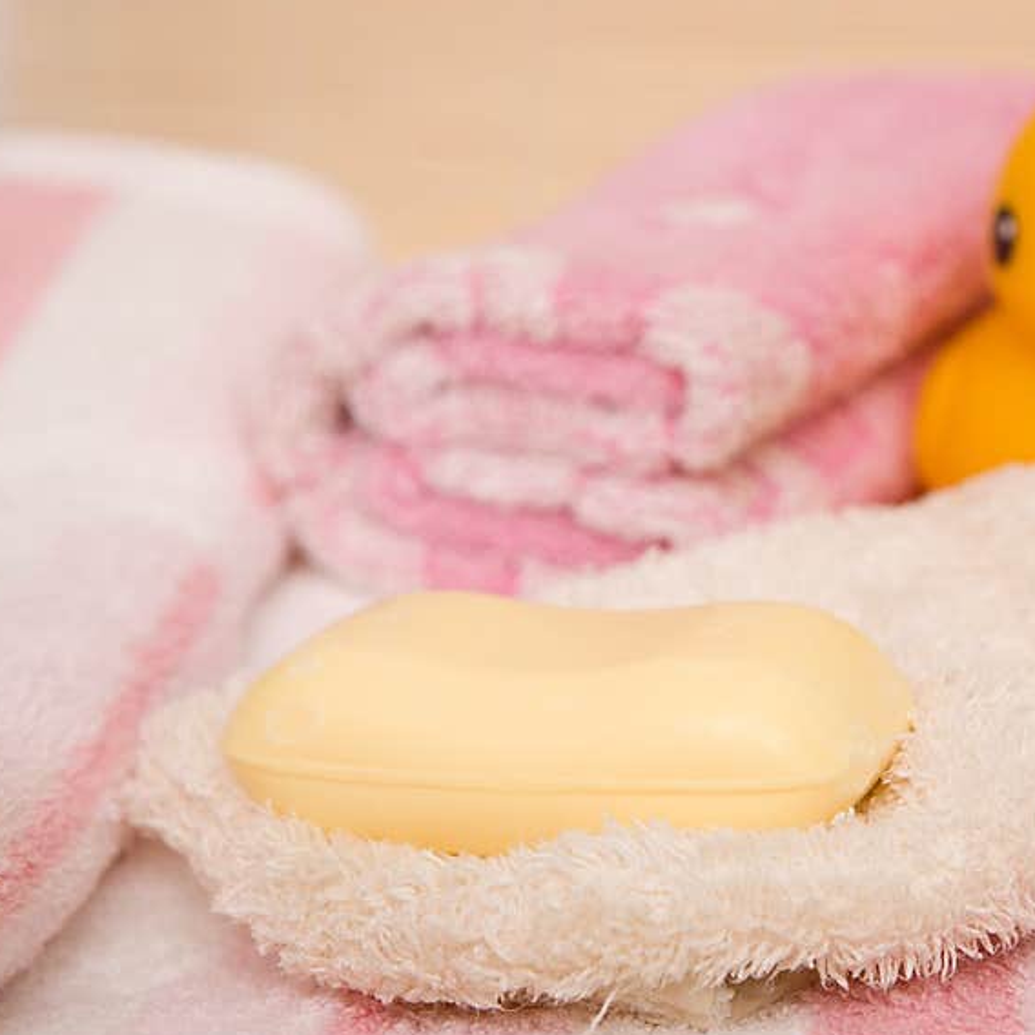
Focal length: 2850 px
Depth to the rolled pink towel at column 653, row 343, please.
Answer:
Roughly 0.460 m from the viewpoint.
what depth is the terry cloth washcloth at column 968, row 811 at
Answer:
Roughly 0.369 m.
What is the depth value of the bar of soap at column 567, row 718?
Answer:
Approximately 0.371 m.
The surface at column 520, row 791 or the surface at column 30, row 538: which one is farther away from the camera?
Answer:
Farther: the surface at column 30, row 538
